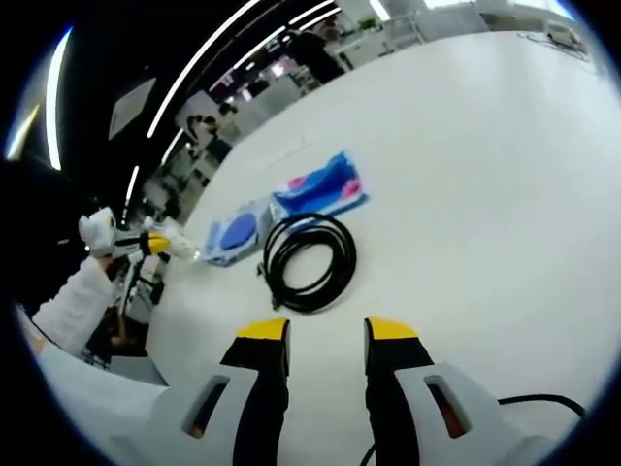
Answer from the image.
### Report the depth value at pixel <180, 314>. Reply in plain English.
That's 0.371 m.

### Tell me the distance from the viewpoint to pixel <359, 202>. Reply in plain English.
Somewhere near 0.243 m.

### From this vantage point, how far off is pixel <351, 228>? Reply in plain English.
Estimated at 0.228 m.

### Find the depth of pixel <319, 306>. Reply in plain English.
It's about 0.184 m away.

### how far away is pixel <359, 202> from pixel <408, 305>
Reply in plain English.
0.136 m or so.

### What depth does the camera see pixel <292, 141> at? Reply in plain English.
About 0.515 m from the camera.

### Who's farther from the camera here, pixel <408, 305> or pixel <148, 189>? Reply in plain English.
Looks like pixel <148, 189>.

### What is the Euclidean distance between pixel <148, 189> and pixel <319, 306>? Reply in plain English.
About 5.261 m, straight-line.

